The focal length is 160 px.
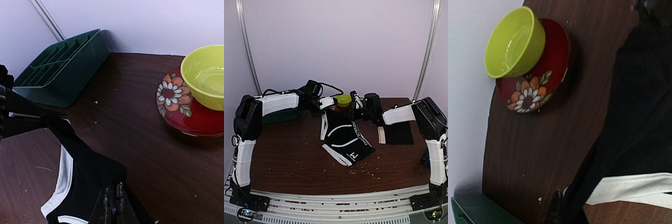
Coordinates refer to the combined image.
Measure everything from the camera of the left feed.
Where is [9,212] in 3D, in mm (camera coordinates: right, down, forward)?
(-215, 211, 239)

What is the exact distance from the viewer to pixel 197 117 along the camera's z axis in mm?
200

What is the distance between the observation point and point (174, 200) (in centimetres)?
15.5

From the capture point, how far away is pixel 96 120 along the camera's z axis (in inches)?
11.78

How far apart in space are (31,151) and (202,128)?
346 millimetres

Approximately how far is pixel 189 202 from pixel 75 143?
0.14m

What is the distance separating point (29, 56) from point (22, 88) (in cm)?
25.3

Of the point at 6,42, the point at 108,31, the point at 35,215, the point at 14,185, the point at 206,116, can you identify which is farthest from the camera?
the point at 6,42

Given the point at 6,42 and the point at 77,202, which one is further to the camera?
the point at 6,42

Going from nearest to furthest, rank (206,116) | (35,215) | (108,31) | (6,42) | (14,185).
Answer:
(206,116) → (35,215) → (14,185) → (108,31) → (6,42)

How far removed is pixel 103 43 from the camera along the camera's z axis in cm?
41.2

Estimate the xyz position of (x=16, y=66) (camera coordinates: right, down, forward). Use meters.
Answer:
(-0.382, -0.180, 0.542)

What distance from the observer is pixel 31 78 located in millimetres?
487

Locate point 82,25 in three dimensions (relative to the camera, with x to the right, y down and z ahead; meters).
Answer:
(-0.098, -0.282, 0.459)

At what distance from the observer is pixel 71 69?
339mm

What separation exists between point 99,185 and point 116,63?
0.34m

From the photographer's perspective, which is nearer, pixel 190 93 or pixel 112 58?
pixel 190 93

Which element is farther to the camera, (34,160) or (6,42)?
(6,42)

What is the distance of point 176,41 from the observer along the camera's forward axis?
11.52 inches

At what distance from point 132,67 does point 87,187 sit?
271 mm

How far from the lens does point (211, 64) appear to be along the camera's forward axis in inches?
8.25

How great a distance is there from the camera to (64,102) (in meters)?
0.35

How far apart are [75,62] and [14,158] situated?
0.941ft
